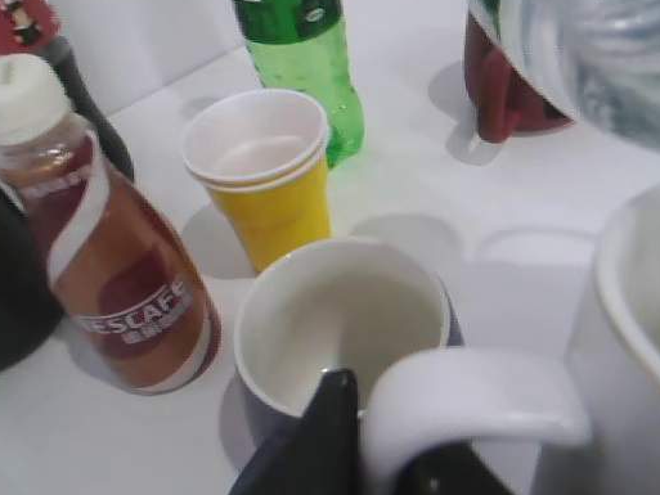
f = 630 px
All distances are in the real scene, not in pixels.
> What's the as-the-crow-flies distance from point 470,302 to point 89,149?
about 188 millimetres
> What's the distance from my viewpoint to point 459,232?
about 351 millimetres
> ok so point 470,302 and point 302,423, which one is further away from the camera in this shot
point 470,302
> Which sits in front relative to the camera, point 287,414 or point 376,13?
point 287,414
> Camera-to-point 152,358 range?
about 287 millimetres
> How far away does point 89,149 sit from the point where this was shot?
about 236 millimetres
> How far is point 152,358 located from point 376,13?
about 378 millimetres
